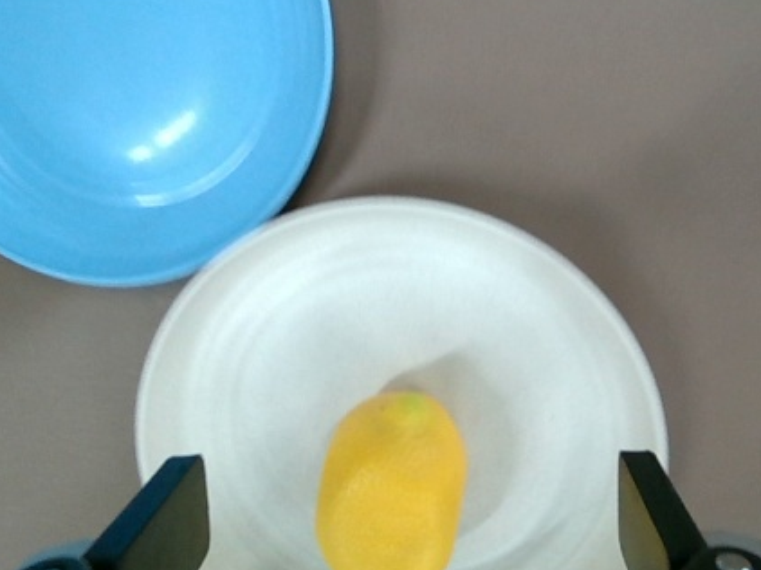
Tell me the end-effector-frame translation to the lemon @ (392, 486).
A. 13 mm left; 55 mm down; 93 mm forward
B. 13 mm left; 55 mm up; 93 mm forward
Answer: A
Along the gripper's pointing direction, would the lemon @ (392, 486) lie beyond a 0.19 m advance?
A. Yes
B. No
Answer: B
